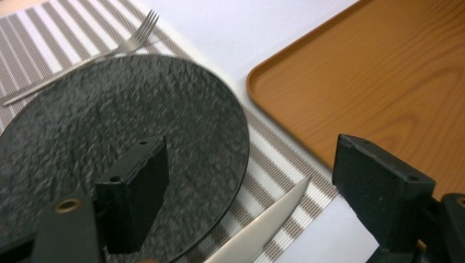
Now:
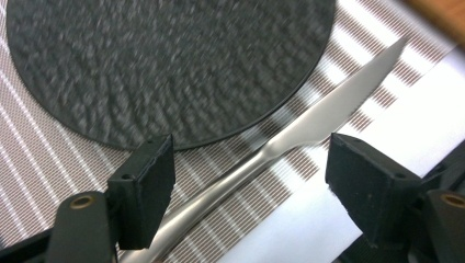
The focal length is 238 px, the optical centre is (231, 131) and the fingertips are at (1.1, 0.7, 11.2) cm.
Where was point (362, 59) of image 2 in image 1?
[276, 194]
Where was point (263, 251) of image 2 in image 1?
out of view
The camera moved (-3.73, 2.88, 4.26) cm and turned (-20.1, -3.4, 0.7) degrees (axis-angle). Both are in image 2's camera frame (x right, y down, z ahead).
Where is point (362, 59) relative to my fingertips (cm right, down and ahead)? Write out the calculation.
In image 1: (276, 194)
Lens distortion: small
With the camera's turn undone = (276, 194) rotated by (20.1, 3.4, -0.7) degrees = (290, 109)
Shift in x = 290 - 362 = -72 px
Pixels from centre = 290 - 231 = 59 px
Depth = (focal length * move right - pixels from centre * move ahead) / shift = (238 * (-3.73) - 59 * 4.26) / (-72) = (-887.74 - 251.34) / (-72) = -1139.08 / (-72) = 15.8 cm
Right of the camera = (x - centre x) * depth / focal length = (362 - 231) * 15.8 / 238 = 8.7 cm
Down from the camera = (y - centre y) * depth / focal length = (59 - 131) * 15.8 / 238 = -4.8 cm
From the fingertips = (right, down, depth) - fingertips = (8.7, -4.8, 15.8) - (1.1, 0.7, 11.2) = (7.6, -5.5, 4.6) cm
Between the fingers? no
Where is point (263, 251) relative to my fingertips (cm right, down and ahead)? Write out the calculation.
In image 1: out of view, so can't triangulate
Estimated depth: about 13.0 cm
Right of the camera = (x - centre x) * depth / focal length = (263 - 231) * 13.0 / 238 = 1.7 cm
Down from the camera = (y - centre y) * depth / focal length = (251 - 131) * 13.0 / 238 = 6.6 cm
From the fingertips = (right, down, depth) - fingertips = (1.7, 6.6, 13.0) - (1.1, 0.7, 11.2) = (0.6, 5.9, 1.8) cm
Between the fingers? no
